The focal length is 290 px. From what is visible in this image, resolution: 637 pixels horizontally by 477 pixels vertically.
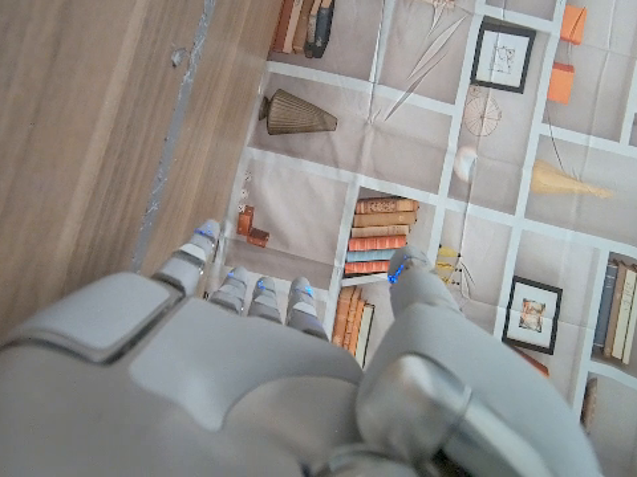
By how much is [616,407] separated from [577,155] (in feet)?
1.380

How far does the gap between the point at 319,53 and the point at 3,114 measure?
1.714 feet

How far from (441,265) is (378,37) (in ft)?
1.271

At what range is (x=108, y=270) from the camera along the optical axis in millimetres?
180

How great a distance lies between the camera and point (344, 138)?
1.737 feet

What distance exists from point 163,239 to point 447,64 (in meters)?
0.555

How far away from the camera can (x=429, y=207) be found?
1.790ft

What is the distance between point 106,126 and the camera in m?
0.149

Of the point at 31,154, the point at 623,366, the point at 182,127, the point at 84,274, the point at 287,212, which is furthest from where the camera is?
the point at 623,366

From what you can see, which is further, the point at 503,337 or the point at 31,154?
the point at 503,337

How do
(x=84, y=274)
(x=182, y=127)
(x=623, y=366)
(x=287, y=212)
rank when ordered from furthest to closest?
(x=623, y=366)
(x=287, y=212)
(x=182, y=127)
(x=84, y=274)

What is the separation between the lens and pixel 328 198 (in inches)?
20.47

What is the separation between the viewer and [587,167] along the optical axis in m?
0.591

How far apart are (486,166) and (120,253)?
58.3cm

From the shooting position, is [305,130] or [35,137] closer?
[35,137]

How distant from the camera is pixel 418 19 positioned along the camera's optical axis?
560 millimetres

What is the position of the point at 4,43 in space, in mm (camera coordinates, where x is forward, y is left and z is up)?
(90, 107, 62)

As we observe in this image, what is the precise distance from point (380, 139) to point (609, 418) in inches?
24.16

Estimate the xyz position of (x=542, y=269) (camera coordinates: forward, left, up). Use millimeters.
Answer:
(572, -390, -52)

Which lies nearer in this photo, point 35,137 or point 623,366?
point 35,137

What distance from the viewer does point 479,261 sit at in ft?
1.821

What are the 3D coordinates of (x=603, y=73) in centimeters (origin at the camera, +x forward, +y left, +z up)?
(60.1, -50.1, 27.1)

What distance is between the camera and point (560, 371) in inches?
22.46
